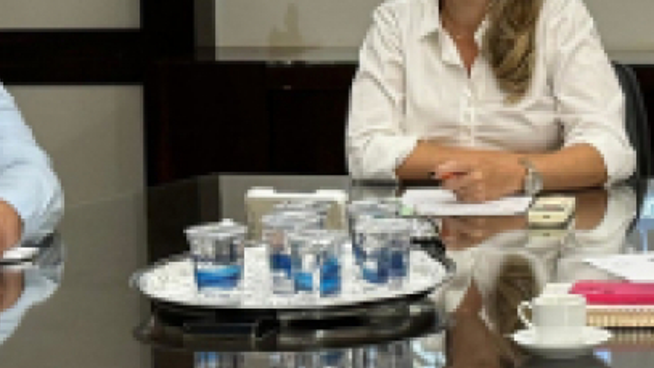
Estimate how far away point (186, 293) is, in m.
2.18
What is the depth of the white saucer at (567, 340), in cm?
191.0
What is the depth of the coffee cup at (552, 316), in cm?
191.9
